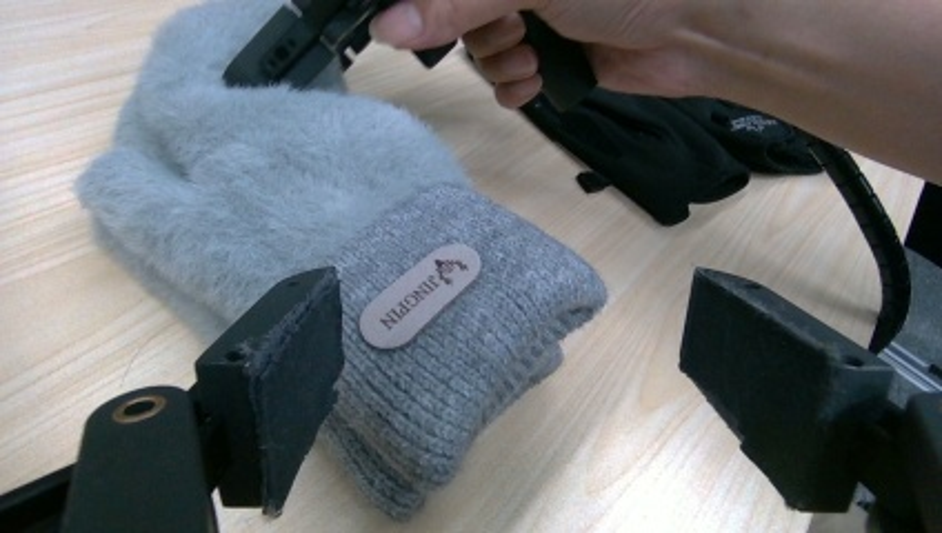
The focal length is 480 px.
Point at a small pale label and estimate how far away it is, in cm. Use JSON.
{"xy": [407, 305], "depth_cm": 13.4}
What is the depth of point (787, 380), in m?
0.07
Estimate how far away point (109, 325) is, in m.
0.17
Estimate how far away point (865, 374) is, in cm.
6.3
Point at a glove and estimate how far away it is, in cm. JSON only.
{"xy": [254, 185], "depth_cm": 16.0}
